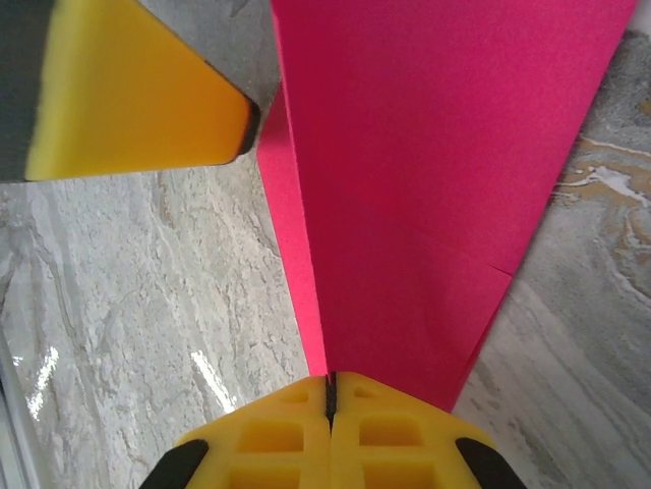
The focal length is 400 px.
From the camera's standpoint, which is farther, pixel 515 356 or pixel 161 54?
pixel 515 356

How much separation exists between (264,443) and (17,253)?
0.939 ft

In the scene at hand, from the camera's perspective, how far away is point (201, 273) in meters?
0.155

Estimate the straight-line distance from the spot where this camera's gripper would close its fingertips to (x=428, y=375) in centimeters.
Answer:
2.5

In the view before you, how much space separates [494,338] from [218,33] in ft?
0.507

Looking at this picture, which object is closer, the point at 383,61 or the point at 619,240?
the point at 619,240

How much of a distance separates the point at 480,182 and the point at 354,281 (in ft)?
0.129

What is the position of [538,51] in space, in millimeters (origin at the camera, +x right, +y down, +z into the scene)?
(47, -43, 87)

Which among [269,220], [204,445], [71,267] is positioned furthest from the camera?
[71,267]

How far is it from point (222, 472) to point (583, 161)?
9.1cm

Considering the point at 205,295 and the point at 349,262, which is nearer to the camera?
the point at 349,262

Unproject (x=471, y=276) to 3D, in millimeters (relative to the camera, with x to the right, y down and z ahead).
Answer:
(35, 8, 95)

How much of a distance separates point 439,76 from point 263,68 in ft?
0.240

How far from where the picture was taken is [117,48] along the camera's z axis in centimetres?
6.3

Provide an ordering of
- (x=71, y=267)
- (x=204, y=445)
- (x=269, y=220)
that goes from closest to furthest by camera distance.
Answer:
1. (x=204, y=445)
2. (x=269, y=220)
3. (x=71, y=267)

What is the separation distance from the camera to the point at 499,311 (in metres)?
0.092

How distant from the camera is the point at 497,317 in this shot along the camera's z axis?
0.092 metres

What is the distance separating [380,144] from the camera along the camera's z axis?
10.3 cm

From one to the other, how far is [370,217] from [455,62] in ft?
0.140

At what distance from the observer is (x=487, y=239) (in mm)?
93

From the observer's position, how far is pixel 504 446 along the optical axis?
0.292 ft

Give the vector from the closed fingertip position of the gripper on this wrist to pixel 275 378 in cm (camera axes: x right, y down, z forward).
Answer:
(-1.8, 0.8, 3.6)

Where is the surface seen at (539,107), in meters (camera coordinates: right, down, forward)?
(0.047, -0.030, 0.087)

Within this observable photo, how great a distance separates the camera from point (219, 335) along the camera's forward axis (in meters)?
0.147

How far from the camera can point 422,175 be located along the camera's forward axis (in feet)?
0.327

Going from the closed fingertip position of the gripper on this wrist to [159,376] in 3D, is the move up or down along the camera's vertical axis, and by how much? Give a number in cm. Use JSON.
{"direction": "down", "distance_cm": 2.0}

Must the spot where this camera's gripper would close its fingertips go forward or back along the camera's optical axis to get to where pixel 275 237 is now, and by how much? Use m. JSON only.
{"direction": "forward", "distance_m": 0.041}
